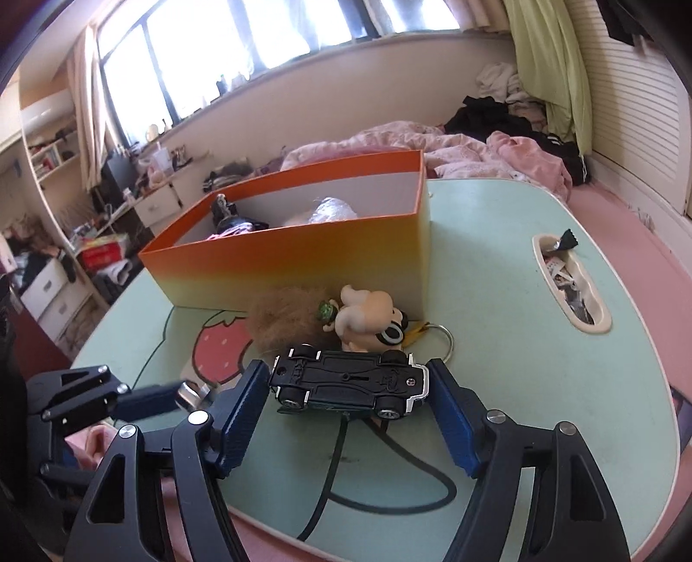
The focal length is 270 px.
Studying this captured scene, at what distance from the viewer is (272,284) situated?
15.9cm

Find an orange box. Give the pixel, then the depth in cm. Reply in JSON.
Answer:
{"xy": [293, 255], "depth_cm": 13.6}

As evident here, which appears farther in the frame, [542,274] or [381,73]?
[381,73]

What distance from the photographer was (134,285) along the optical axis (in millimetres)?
321

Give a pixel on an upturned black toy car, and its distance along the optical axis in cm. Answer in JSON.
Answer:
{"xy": [347, 383], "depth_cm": 10.5}

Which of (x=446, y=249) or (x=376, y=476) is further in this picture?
(x=446, y=249)

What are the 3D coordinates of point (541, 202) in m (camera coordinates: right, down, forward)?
(0.208, -0.098, 0.214)

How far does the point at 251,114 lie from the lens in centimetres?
116.2

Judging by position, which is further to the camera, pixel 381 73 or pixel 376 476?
pixel 381 73

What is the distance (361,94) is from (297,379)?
137.6cm

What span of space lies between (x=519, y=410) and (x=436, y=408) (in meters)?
0.045

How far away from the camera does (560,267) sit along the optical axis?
0.508ft

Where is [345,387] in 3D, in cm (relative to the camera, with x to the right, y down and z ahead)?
(0.0, 3.8, 10.4)

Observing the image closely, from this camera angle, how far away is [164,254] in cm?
17.4

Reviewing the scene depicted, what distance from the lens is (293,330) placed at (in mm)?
132

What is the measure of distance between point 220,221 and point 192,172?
1.371m

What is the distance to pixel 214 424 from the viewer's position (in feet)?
0.225

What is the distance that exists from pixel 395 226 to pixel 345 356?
61mm

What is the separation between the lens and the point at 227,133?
1.245 meters
